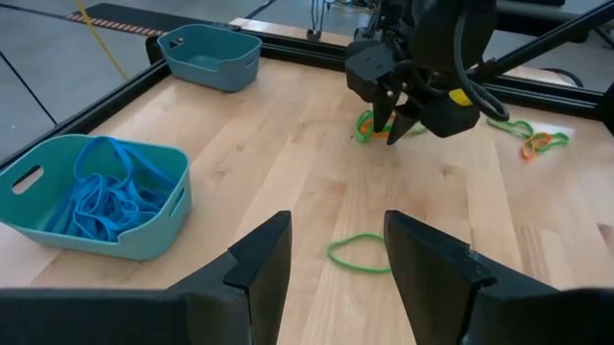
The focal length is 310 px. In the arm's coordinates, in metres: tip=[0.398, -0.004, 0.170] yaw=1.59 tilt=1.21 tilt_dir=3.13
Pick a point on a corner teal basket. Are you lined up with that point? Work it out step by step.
Corner teal basket: pixel (29, 207)
Where the gripper would land if lowered straight down: below the picture
Gap right in the picture ≈ -0.263 m
Gap up in the picture ≈ 0.128 m
Picture right, in the arm's axes = (cos(yaw), sin(yaw)) = (cos(1.59), sin(1.59)) = (-0.019, 1.000)
Picture up, in the arm's axes = (-sin(yaw), cos(yaw)) = (-1.000, -0.019)
Move = gap right × picture right + gap up × picture up = -0.263 × (-0.019, 1.000) + 0.128 × (-1.000, -0.019) = (-0.123, -0.265) m
Goal = tip + move = (0.398, -0.004) + (-0.123, -0.265) = (0.275, -0.269) m
Distance to move = √((-0.123)² + (-0.265)²) = 0.292 m
Lined up (within 0.02 m)? 0.292 ≥ 0.02, so no
